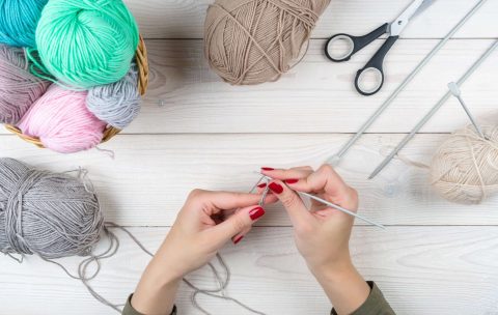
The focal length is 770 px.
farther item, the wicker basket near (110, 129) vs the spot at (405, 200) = spot at (405, 200)
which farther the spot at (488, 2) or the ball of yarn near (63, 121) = spot at (488, 2)
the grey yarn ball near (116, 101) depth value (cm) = 84.8
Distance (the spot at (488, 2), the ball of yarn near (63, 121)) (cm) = 55.0
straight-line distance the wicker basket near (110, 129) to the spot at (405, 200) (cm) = 40.3
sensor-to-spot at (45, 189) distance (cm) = 96.6
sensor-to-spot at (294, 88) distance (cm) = 100.7
